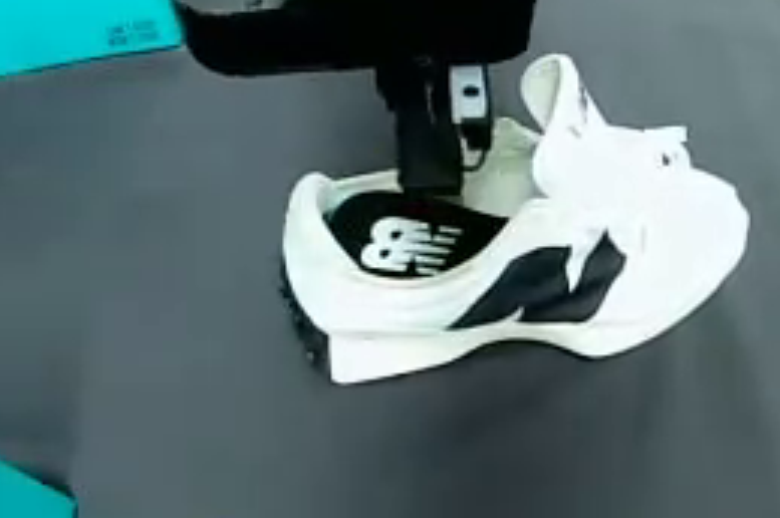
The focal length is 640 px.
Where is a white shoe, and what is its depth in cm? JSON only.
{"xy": [585, 239], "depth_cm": 33.1}
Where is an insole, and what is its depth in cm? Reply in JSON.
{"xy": [399, 233], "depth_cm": 33.3}
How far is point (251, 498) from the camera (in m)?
0.33
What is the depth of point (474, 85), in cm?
18.6
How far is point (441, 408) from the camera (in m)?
0.36
